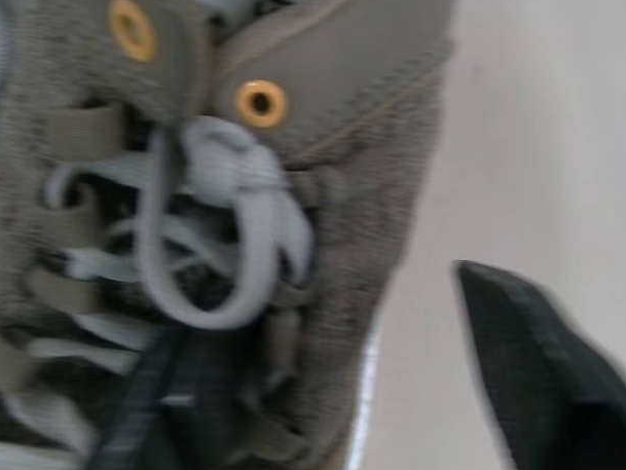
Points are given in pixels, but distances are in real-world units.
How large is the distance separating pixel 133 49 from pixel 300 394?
0.226 ft

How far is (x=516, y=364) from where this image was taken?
0.07 metres

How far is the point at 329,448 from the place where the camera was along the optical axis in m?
0.09

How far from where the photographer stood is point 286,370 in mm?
79

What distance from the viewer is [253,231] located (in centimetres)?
6.6

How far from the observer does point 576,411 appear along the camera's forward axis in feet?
0.20

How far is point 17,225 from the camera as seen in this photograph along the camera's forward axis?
74mm

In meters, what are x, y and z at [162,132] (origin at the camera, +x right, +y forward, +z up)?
(-0.025, 0.066, 0.017)

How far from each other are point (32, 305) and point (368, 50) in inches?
3.13

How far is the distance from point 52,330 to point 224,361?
37 millimetres

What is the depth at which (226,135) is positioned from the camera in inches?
2.57

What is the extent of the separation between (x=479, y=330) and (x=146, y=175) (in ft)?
0.25

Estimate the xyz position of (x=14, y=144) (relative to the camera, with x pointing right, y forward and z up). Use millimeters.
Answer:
(-53, 71, 16)

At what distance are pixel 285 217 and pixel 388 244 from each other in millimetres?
23

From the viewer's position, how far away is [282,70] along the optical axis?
0.213 ft

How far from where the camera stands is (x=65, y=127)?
0.216 ft

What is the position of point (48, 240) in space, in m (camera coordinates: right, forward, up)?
(-0.049, 0.074, -0.001)

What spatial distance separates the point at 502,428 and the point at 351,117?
0.07 meters
